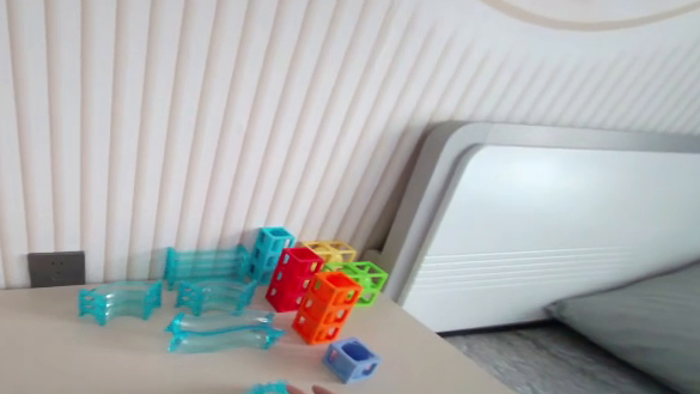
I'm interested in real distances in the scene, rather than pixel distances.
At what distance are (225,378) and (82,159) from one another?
0.430 meters

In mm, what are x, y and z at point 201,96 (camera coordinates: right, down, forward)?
(-185, -181, 471)

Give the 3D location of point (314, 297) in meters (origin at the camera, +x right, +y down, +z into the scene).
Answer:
(-0.050, 0.193, 0.579)

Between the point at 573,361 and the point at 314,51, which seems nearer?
the point at 314,51

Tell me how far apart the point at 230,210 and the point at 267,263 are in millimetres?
149

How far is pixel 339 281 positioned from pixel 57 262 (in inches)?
17.17

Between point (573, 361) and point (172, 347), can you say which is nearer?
point (172, 347)

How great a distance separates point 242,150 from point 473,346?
0.806 meters

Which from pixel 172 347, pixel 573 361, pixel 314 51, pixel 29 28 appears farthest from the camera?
pixel 573 361

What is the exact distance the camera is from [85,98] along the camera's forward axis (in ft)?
1.246

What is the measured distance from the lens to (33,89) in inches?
13.27

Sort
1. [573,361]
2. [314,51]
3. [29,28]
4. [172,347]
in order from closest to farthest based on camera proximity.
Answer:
[29,28] → [172,347] → [314,51] → [573,361]

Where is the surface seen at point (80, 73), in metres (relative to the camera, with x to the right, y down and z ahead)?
(-0.302, -0.201, 0.361)

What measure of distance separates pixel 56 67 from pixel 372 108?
1.547ft

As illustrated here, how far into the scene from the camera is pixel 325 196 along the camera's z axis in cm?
71.9

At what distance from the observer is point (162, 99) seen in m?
0.442

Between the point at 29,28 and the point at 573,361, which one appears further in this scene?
the point at 573,361

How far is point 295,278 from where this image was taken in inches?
23.56

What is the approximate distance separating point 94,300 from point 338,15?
62.3 centimetres

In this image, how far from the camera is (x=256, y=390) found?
0.435m

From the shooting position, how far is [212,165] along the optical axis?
54.4cm

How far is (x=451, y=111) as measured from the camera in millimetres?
745

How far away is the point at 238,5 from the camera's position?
43.3 cm
